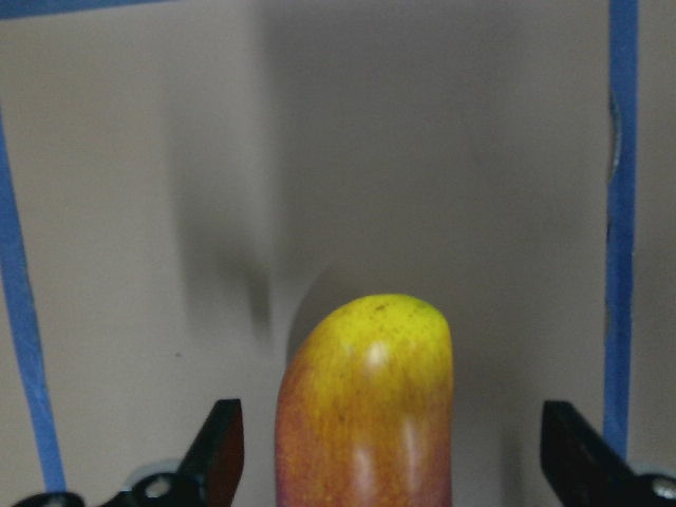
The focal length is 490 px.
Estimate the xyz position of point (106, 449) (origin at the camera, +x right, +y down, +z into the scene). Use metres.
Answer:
(-0.095, 0.079, 0.199)

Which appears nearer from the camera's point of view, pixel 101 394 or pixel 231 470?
pixel 231 470

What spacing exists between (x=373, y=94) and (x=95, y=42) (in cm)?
9.9

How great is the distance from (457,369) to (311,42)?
131 mm

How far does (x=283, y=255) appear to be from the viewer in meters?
0.184

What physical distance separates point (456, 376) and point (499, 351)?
0.061 ft

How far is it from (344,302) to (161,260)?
7.1cm

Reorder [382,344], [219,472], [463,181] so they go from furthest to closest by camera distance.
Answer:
[463,181], [382,344], [219,472]

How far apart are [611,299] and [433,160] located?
8.4 centimetres

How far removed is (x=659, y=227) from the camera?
0.176 meters

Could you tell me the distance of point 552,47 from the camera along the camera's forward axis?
0.167 metres

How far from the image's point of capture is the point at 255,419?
0.642ft

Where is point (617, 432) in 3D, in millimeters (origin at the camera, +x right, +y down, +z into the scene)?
(108, 69, 190)

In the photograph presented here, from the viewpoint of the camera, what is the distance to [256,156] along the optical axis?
0.178m

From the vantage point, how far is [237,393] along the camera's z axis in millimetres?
194

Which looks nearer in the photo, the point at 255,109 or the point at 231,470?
the point at 231,470

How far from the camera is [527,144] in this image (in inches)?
6.80

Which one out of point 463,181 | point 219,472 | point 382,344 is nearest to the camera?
point 219,472

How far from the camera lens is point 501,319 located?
0.602ft

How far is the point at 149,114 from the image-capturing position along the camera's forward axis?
17.5cm

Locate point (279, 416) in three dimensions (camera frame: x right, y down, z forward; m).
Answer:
(-0.021, 0.055, 0.167)

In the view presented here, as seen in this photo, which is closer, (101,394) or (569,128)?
(569,128)

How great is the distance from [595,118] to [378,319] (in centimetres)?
10.3
